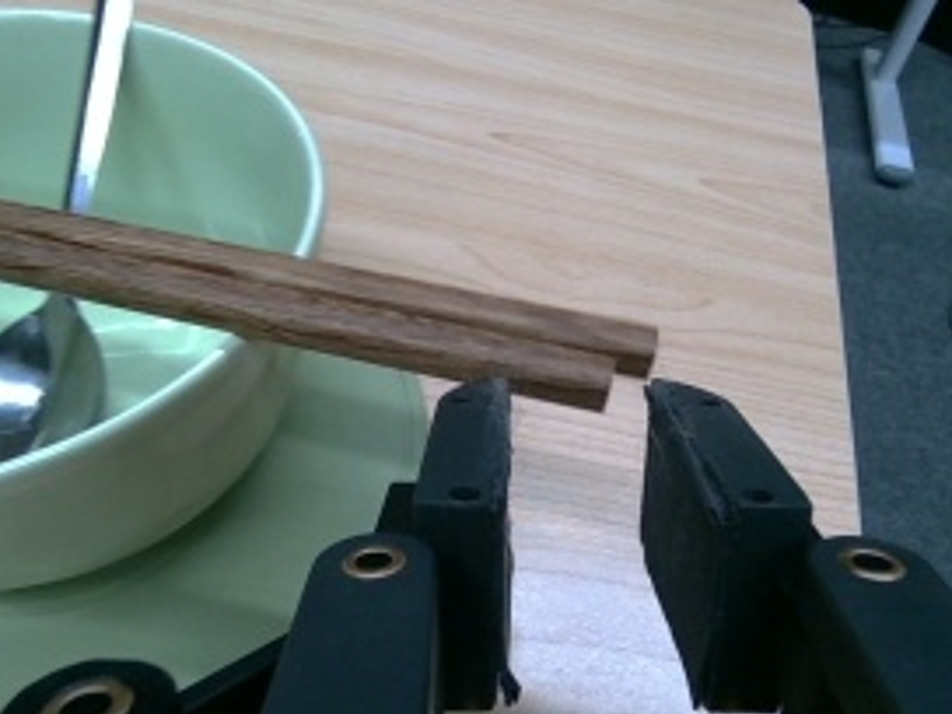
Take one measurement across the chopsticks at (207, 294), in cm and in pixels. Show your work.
Physical size: about 1.1 cm
Endpoints: (202, 324), (218, 241)
Size in pixels = sqrt((218 - 202)^2 + (324 - 241)^2) = 85 px
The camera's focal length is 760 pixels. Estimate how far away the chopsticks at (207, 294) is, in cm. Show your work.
Depth = focal length * physical size / size in pixels = 760 * 1.1 / 85 = 9.8 cm
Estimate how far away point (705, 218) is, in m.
0.253
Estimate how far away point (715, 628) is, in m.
0.078
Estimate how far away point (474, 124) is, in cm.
27.3
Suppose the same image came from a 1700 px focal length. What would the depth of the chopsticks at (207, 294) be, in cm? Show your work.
Depth = focal length * physical size / size in pixels = 1700 * 1.1 / 85 = 22.0 cm
